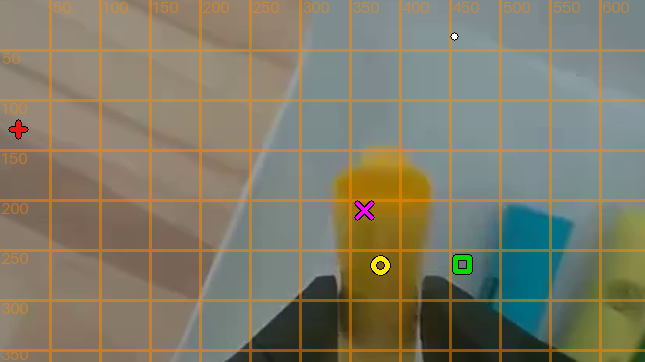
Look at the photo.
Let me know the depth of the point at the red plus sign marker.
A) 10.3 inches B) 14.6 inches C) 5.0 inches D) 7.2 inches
D
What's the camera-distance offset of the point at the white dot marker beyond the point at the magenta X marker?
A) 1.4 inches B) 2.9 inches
B
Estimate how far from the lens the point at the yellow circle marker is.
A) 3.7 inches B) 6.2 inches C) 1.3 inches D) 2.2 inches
A
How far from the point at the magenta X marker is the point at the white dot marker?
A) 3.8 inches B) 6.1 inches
A
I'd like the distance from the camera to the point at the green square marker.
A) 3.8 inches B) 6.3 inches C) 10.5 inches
B
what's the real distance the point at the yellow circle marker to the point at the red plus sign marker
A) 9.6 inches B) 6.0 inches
B
